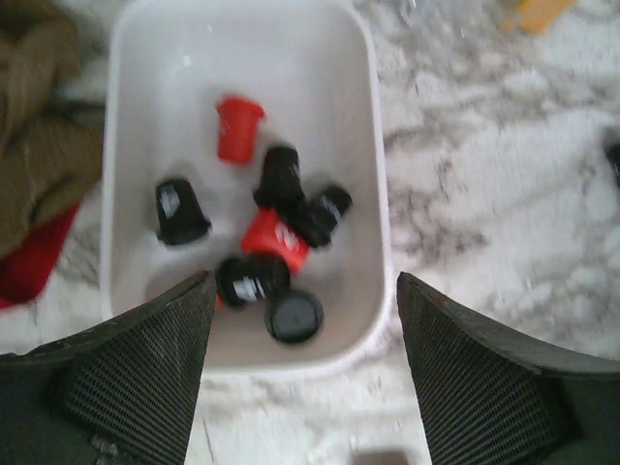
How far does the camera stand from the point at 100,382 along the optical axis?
0.069 m

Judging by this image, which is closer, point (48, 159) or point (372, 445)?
point (48, 159)

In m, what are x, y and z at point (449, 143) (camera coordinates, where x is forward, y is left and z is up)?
(0.310, -0.114, 0.074)

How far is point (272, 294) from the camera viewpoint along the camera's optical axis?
0.235 meters

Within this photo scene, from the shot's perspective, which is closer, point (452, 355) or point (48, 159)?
point (452, 355)

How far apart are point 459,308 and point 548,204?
10.40 inches

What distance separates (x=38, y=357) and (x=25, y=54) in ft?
0.703

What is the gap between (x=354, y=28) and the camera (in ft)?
0.818

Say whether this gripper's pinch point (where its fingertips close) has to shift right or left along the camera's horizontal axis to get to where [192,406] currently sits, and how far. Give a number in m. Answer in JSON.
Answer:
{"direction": "left", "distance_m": 0.031}

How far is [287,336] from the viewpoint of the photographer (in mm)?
229

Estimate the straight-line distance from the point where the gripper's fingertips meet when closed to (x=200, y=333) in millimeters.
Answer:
41

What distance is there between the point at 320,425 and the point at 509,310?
16.8 cm

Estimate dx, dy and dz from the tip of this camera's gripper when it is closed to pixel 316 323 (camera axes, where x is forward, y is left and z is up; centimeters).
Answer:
(8.2, -1.0, -3.7)

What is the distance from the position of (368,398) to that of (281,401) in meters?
0.062

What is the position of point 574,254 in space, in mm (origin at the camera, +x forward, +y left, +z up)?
(307, -217, -17)

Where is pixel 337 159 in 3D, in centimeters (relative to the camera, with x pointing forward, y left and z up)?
(29.0, -2.1, 5.7)

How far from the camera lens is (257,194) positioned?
0.838 feet

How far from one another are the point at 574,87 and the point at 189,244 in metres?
0.354

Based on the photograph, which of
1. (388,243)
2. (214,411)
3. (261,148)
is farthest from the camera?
(261,148)

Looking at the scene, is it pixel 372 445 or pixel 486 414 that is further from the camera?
pixel 372 445

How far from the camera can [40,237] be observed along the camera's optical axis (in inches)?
10.30

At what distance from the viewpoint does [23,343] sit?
253mm

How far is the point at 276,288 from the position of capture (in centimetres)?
23.4

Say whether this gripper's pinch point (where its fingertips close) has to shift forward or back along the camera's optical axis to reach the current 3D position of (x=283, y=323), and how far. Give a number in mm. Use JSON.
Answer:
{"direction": "forward", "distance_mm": 80}

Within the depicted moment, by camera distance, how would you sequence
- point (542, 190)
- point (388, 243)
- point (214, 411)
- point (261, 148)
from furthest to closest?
point (542, 190) → point (261, 148) → point (214, 411) → point (388, 243)

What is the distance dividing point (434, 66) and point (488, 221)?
138 mm

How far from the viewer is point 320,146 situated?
29.1 centimetres
